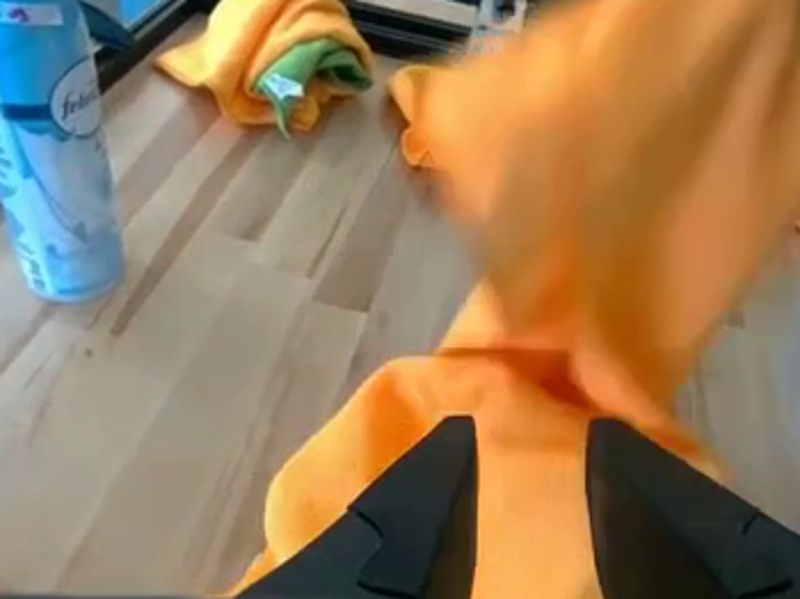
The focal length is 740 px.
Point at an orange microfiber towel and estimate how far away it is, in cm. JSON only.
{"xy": [280, 58], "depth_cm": 60.2}
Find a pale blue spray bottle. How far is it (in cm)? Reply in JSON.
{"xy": [12, 10], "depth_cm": 32.9}
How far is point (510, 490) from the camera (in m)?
0.342
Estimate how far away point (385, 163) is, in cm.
61.5
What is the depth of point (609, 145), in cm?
22.9
